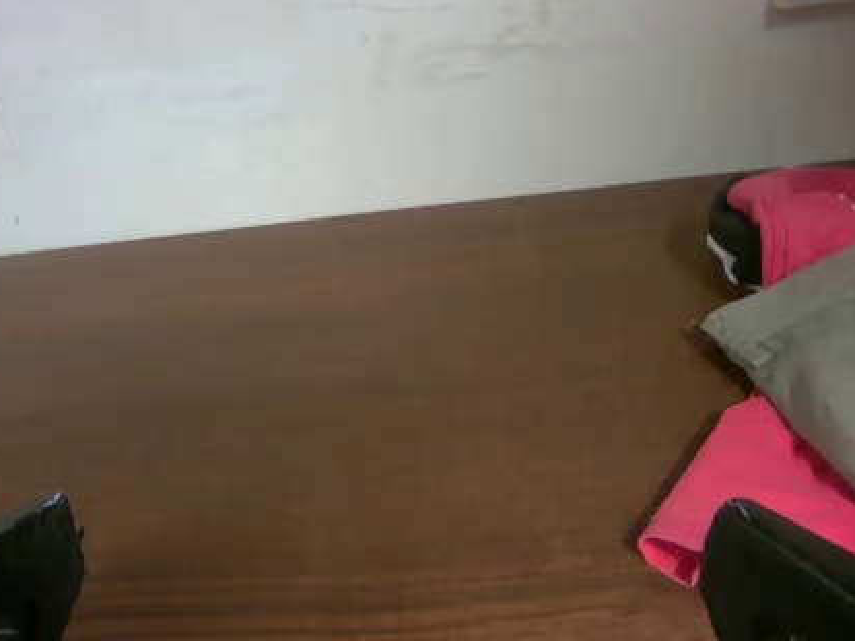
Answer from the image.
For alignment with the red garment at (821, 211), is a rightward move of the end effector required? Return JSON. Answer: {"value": true}
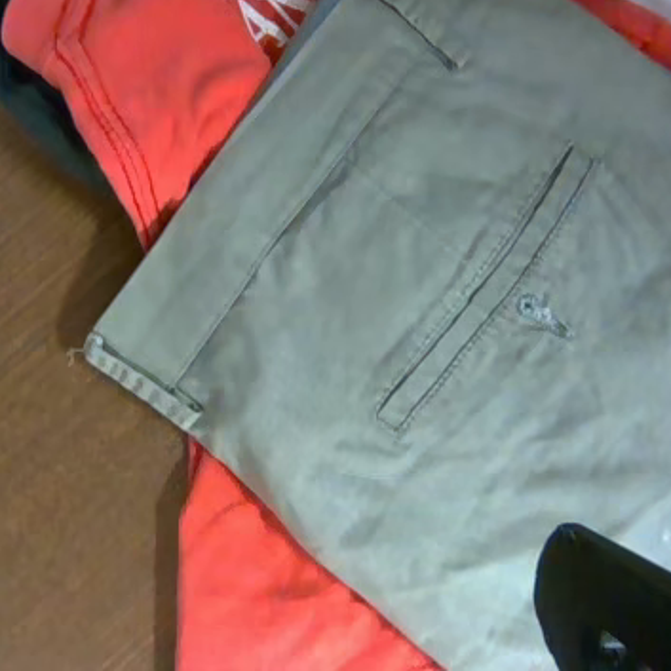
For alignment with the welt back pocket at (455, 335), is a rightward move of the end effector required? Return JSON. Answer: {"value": true}
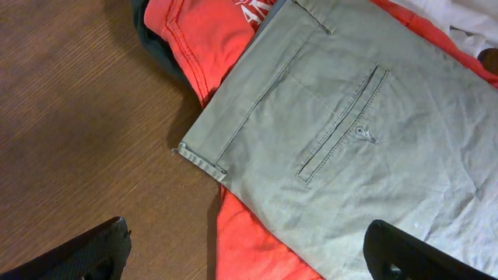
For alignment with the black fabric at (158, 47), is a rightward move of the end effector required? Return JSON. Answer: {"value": false}
